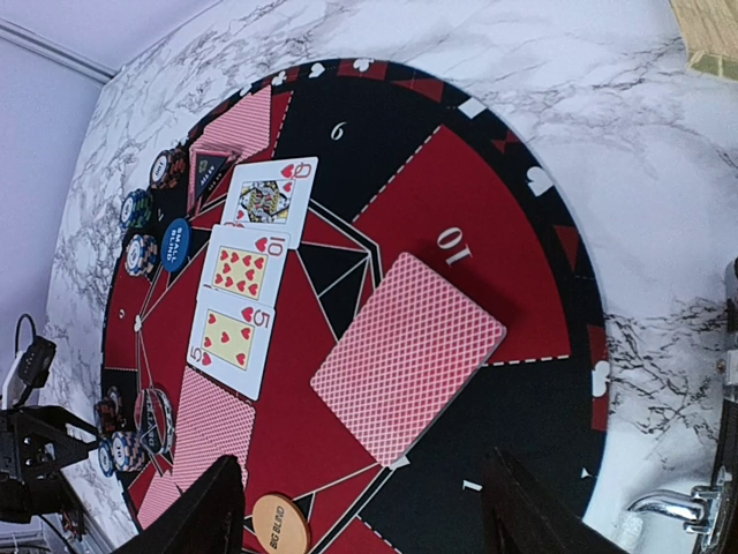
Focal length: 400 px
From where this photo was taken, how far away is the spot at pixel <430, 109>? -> Somewhere near 216mm.
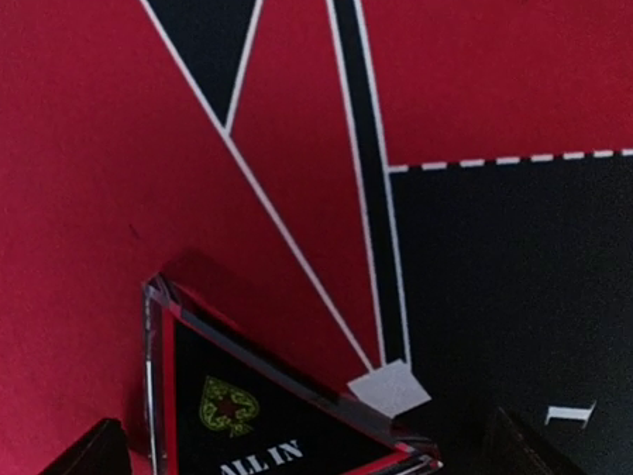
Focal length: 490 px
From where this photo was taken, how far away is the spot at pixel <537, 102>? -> Somewhere near 87mm.
